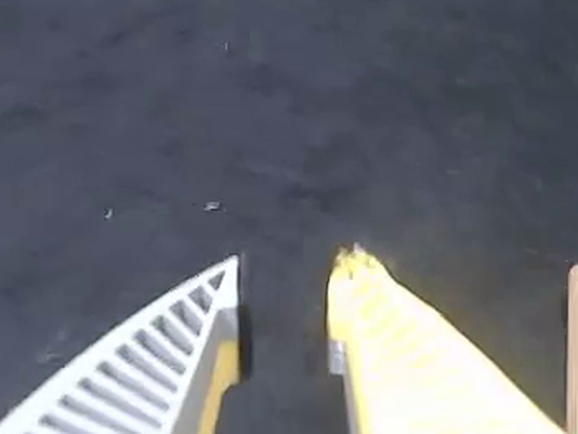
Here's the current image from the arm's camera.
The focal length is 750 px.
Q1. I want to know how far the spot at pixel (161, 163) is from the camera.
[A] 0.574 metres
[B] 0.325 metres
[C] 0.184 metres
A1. C

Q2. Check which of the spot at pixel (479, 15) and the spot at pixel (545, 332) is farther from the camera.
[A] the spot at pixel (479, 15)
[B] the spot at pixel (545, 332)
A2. A

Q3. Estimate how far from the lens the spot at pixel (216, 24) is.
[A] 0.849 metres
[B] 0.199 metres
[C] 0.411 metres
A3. B

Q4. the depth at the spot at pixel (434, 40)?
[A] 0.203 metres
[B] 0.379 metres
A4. A

